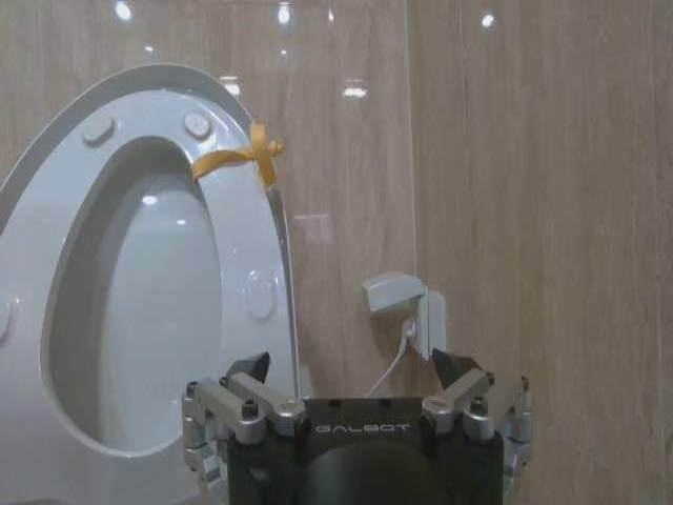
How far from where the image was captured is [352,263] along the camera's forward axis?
2.319 feet

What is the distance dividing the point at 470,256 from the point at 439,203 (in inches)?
5.76

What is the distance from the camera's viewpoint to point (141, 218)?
18.25 inches

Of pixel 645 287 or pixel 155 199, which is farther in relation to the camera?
pixel 155 199

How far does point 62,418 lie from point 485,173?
592mm

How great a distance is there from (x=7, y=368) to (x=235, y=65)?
55.7 cm

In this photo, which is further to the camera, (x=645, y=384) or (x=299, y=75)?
(x=299, y=75)

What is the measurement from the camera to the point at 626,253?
0.299 meters

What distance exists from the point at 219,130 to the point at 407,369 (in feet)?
1.609

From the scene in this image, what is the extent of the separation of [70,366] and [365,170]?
554 mm

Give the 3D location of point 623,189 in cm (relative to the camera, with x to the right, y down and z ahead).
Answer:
(25.5, -4.8, 30.0)

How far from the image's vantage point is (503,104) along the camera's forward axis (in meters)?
0.466

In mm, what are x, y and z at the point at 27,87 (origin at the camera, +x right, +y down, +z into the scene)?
(-622, -259, 667)

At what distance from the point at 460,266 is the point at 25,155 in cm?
65.5

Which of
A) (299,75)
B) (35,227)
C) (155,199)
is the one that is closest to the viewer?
(35,227)

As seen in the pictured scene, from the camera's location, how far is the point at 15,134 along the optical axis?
2.161 feet

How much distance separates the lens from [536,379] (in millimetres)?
423

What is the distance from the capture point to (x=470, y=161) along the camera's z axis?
0.560 m

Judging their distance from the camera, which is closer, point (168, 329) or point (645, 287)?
point (645, 287)

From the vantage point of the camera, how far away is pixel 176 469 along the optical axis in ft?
1.109

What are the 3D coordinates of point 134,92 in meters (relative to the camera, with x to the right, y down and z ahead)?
(-0.300, -0.184, 0.487)

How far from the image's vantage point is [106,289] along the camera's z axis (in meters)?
0.439

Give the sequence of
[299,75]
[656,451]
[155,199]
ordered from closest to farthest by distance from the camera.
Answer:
[656,451], [155,199], [299,75]
